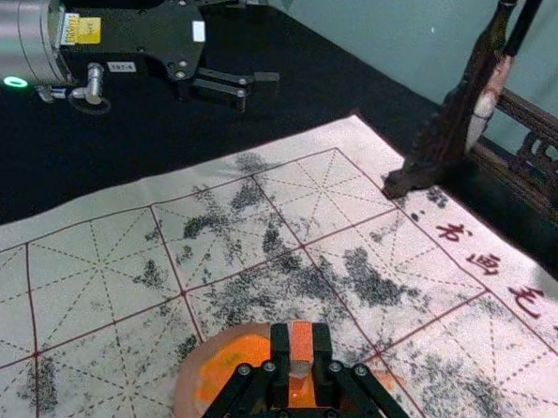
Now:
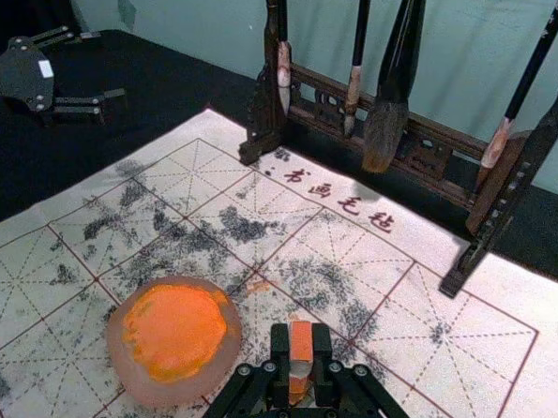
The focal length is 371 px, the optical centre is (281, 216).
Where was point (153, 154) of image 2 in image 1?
[281, 153]
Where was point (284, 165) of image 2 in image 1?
[438, 212]
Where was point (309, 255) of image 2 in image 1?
[456, 356]
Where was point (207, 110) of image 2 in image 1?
[353, 116]
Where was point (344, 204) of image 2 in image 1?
[518, 296]
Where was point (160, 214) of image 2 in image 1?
[274, 232]
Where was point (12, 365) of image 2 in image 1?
[68, 370]
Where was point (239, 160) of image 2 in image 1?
[381, 190]
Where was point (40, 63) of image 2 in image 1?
[194, 24]
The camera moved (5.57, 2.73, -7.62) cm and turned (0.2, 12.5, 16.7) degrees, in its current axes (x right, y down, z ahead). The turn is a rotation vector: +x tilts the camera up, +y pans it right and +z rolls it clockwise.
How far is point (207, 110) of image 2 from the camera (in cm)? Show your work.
In image 1: (353, 116)
Lens distortion: small
Corrected for the turn = (353, 116) rotated by (-0.2, -12.5, -16.7) degrees = (241, 114)
Disparity in x = 241 - 207 = 34 px
Pixels from centre = 241 - 281 = -40 px
Depth = (focal length * move right - pixels from centre * move ahead) / disparity = (371 * 5.57 - (-40) * (-7.62)) / 34 = (2066.47 - 304.8) / 34 = 1761.67 / 34 = 51.8 cm
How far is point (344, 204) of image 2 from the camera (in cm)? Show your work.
In image 1: (518, 296)
Lens distortion: small
Corrected for the turn = (518, 296) rotated by (-0.2, -12.5, -16.7) degrees = (429, 236)
Disparity in x = 429 - 344 = 85 px
Pixels from centre = 429 - 281 = 148 px
Depth = (focal length * move right - pixels from centre * move ahead) / disparity = (371 * 5.57 - 148 * (-7.62)) / 85 = (2066.47 - (-1127.76)) / 85 = 3194.23 / 85 = 37.6 cm
